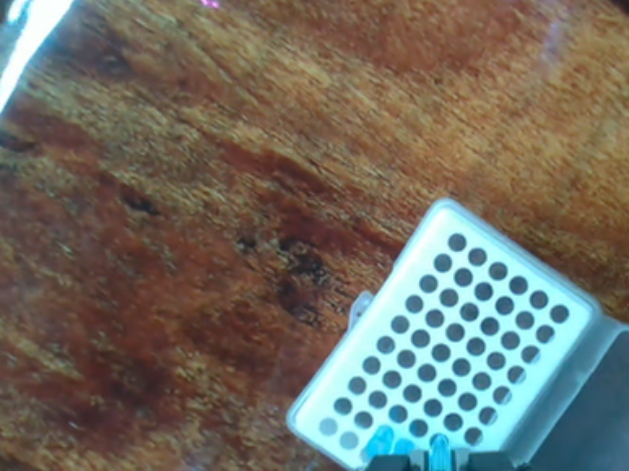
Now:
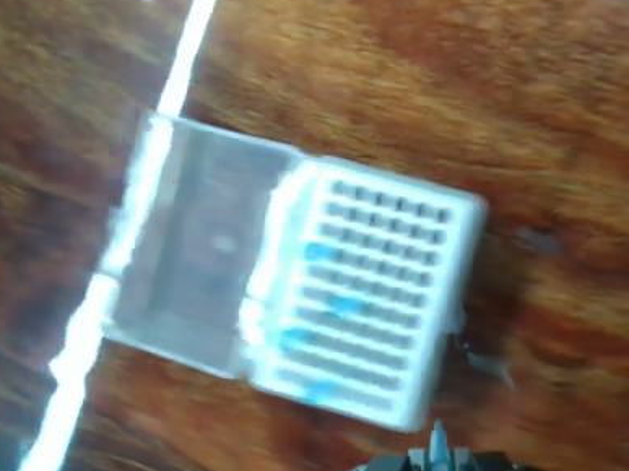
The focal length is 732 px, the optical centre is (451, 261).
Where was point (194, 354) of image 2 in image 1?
out of view
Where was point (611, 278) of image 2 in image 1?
[73, 61]
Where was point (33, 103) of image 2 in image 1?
out of view
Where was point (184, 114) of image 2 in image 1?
out of view
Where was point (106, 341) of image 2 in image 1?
out of view
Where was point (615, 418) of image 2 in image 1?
[48, 214]
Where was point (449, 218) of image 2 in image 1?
out of view
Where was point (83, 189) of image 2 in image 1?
out of view
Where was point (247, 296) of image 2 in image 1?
out of view
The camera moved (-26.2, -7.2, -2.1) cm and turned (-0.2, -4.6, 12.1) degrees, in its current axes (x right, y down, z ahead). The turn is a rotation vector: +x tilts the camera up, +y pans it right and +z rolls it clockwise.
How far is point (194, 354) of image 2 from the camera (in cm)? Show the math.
Match in image 1: out of view, so can't triangulate
Depth ≈ 42.2 cm
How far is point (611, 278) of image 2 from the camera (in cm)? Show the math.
Match in image 1: (73, 61)
Lens distortion: small
With the camera's turn undone = (73, 61) rotated by (0.2, 4.6, -12.1) degrees = (112, 141)
Parallax in x = 112 - 611 = -499 px
Pixels from centre = 112 - 451 = -339 px
Depth = (focal length * move right - pixels from centre * move ahead) / parallax = (732 * (-26.2) - (-339) * (-2.1)) / (-499) = (-19178.4 - 711.9) / (-499) = -19890.3 / (-499) = 39.9 cm
